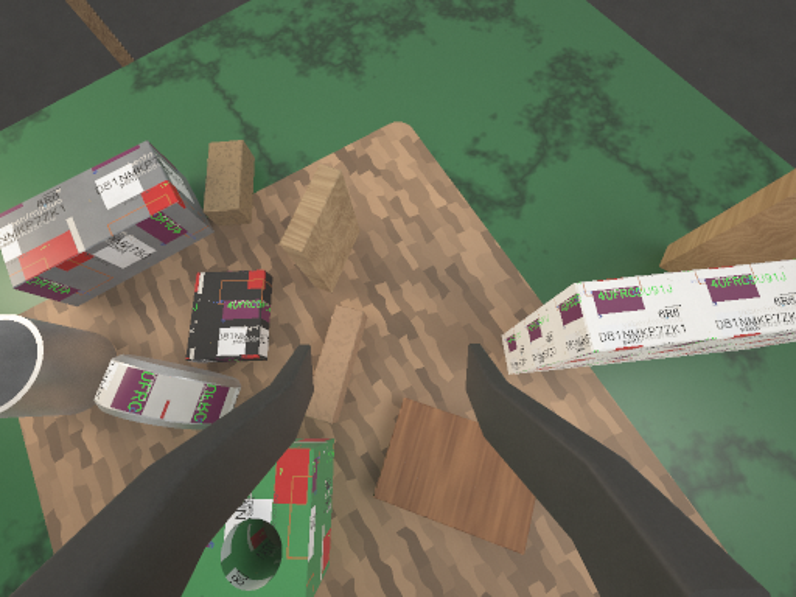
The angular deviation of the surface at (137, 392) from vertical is 83°.
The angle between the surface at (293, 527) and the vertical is 90°.
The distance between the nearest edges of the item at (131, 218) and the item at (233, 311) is 4 cm.
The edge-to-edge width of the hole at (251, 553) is 4 cm.
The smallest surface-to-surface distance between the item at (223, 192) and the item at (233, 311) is 5 cm.
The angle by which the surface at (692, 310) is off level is 0°.
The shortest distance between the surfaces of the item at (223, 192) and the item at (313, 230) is 8 cm.
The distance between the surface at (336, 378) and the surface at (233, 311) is 11 cm.
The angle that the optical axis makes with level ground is 74°.
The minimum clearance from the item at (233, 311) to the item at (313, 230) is 4 cm.
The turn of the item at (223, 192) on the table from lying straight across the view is 86°.
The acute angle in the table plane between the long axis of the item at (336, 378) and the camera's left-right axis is 76°.
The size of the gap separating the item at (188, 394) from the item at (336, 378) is 5 cm.
